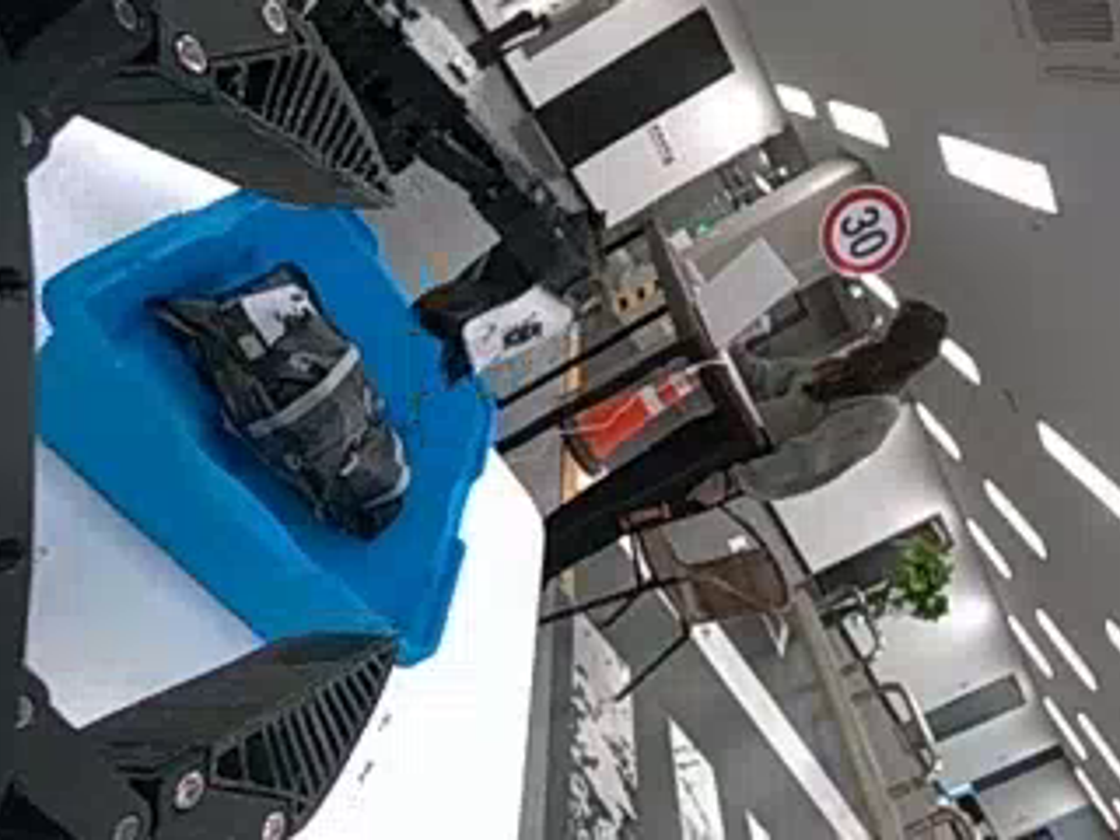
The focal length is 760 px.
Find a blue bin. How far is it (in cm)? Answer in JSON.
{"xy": [299, 579], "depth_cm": 35.7}
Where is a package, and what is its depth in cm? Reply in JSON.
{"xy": [278, 362], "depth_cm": 43.2}
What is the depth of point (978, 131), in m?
4.174
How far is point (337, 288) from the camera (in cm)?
59.2
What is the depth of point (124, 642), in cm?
32.3
